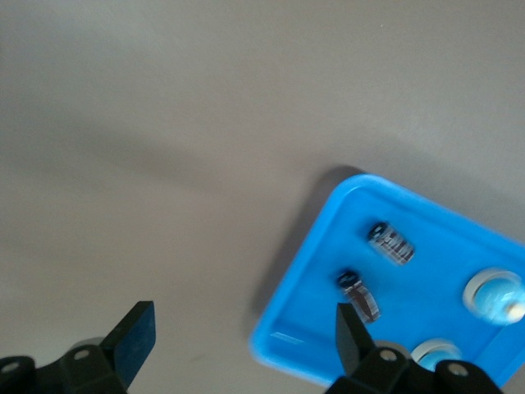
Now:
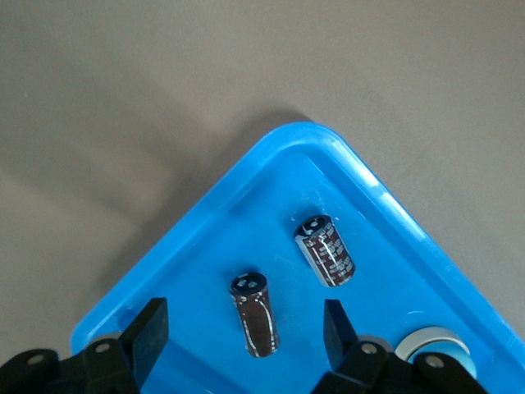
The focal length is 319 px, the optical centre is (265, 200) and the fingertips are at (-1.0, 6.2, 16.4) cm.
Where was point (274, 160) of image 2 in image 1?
[342, 202]
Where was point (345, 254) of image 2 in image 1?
[406, 241]
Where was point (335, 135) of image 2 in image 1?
[380, 177]
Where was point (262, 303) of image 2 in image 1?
[362, 287]
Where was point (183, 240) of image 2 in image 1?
[303, 265]
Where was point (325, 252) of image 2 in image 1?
[392, 244]
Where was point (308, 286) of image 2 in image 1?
[387, 268]
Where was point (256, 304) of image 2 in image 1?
[359, 289]
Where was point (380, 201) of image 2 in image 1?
[417, 203]
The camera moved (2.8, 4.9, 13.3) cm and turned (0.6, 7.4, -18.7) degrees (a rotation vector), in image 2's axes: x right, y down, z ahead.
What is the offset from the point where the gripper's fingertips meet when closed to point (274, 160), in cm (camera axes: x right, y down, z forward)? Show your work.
Same point in image 1: (342, 202)
Lens distortion: small
With the camera's turn undone = (342, 202) rotated by (-0.6, -7.4, 18.7) degrees = (295, 223)
Disparity in y = 223 − 160 = 63 px
Pixels from centre = 223 − 200 = 23 px
Depth = (focal length × move down − pixels from centre × move ahead) ÷ disparity = (319 × 4.9 − 23 × 13.3) ÷ 63 = (1563.1 − 305.9) ÷ 63 = 1257.2 ÷ 63 = 20.0 cm
Right of the camera = (x − centre x) × depth ÷ focal length = (274 − 265) × 20.0 ÷ 319 = 0.6 cm
Down from the camera = (y − centre y) × depth ÷ focal length = (160 − 200) × 20.0 ÷ 319 = -2.5 cm
Offset = (right, down, depth) − fingertips = (0.6, -2.5, 20.0) − (-1.0, 6.2, 16.4) = (1.6, -8.7, 3.6) cm
Would the fingertips close on that exact spot? no
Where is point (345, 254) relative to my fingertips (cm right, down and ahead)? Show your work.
Same point in image 1: (406, 241)
Lens distortion: small
With the camera's turn undone = (406, 241) rotated by (-0.6, -7.4, 18.7) degrees = (340, 277)
Disparity in y = 277 − 254 = 23 px
Pixels from centre = 277 − 200 = 77 px
Depth = (focal length × move down − pixels from centre × move ahead) ÷ disparity = (319 × 4.9 − 77 × 13.3) ÷ 23 = (1563.1 − 1024.1) ÷ 23 = 539 ÷ 23 = 23.4 cm
Right of the camera = (x − centre x) × depth ÷ focal length = (345 − 265) × 23.4 ÷ 319 = 5.9 cm
Down from the camera = (y − centre y) × depth ÷ focal length = (254 − 200) × 23.4 ÷ 319 = 4.0 cm
Offset = (right, down, depth) − fingertips = (5.9, 4.0, 23.4) − (-1.0, 6.2, 16.4) = (6.9, -2.2, 7.0) cm
Would the fingertips close on that exact spot? no
